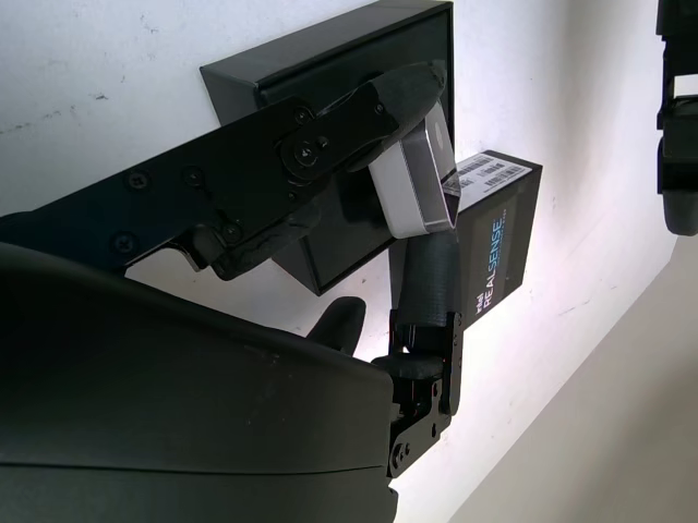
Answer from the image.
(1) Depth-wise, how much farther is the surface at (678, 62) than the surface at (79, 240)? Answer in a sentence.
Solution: The depth offset of the surface at (678, 62) relative to the surface at (79, 240) is 5.5 inches.
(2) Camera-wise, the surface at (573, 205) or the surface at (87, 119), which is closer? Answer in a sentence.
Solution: Between the surface at (573, 205) and the surface at (87, 119), the one more in the foreground is the surface at (87, 119).
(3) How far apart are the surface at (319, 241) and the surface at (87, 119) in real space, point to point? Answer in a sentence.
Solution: The surface at (319, 241) and the surface at (87, 119) are 3.2 inches apart.
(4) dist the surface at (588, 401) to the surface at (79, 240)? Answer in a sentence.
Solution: Going straight from the surface at (588, 401) to the surface at (79, 240) covers 29.2 inches.
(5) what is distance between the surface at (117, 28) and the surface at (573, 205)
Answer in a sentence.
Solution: The segment joining the surface at (117, 28) and the surface at (573, 205) has a length of 16.1 inches.
